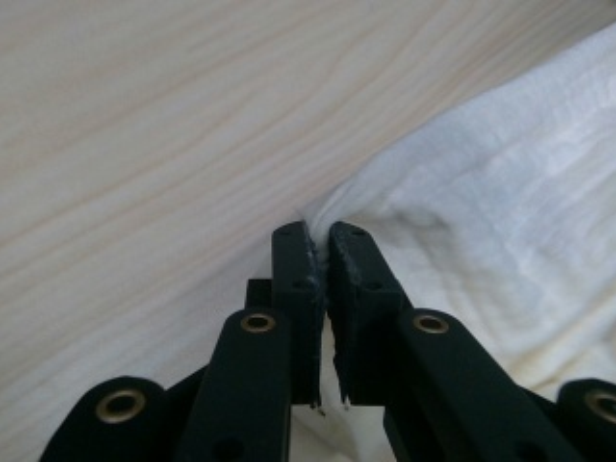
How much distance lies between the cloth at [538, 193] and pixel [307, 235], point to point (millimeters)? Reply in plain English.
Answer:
My estimate is 110mm.
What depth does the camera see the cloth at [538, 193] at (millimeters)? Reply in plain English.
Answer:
Roughly 176mm.
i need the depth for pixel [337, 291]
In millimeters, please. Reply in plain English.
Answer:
It's 95mm away.
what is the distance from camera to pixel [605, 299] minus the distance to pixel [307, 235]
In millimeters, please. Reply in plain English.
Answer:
Pixel [605, 299] is farther by 22mm.
